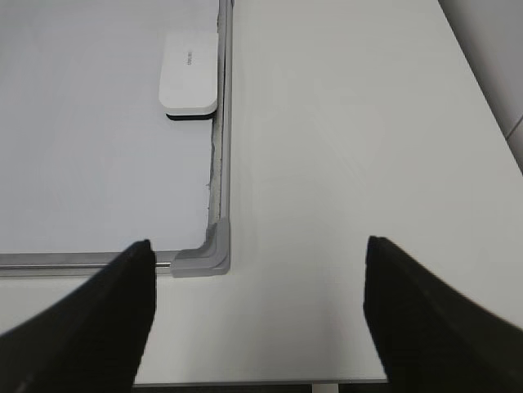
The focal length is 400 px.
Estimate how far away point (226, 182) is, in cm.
37.9
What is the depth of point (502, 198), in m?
0.38
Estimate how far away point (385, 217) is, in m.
0.37
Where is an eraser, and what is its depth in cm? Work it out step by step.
Pixel: (189, 71)
Edges: (160, 75), (217, 75)
Span in pixels = 217 - 160 = 57 px
Real span ≈ 6.2 cm
Distance = focal length × real span / span in pixels = 400 × 6.2 / 57 = 43.5 cm
